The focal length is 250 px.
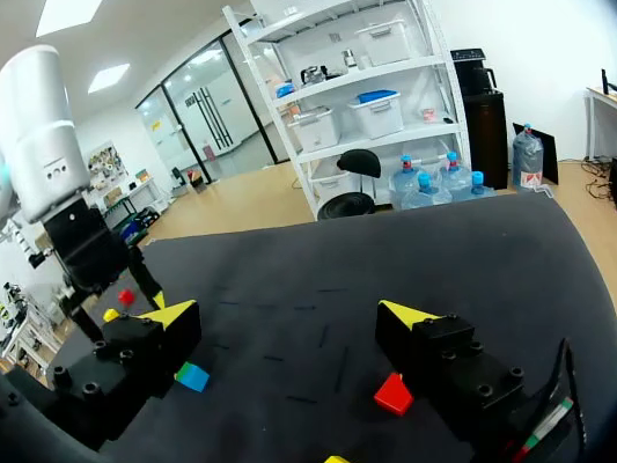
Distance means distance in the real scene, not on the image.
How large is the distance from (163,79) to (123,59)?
104.0 centimetres

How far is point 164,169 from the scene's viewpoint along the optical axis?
434.2cm

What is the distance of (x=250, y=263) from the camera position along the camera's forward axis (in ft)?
1.528

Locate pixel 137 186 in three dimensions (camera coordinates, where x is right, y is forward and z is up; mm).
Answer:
(-3045, 3538, 762)

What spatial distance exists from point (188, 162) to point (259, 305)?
460.6 cm

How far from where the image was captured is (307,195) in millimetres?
1760

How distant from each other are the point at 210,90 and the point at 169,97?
2.984ft

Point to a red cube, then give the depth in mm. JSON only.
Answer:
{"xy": [393, 394], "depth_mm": 171}

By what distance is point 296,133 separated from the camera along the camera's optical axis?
4.851ft

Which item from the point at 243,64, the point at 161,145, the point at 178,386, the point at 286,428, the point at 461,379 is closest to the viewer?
the point at 461,379

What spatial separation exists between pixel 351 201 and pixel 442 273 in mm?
1043

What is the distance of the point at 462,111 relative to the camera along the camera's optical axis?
1.048m

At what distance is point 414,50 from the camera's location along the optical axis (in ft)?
3.954

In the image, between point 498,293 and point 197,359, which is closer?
point 498,293

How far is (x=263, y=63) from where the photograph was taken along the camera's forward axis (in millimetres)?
1577

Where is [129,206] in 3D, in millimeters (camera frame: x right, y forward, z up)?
(-3118, 3422, 396)

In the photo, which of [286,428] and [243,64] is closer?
[286,428]

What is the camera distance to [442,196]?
1.004 meters
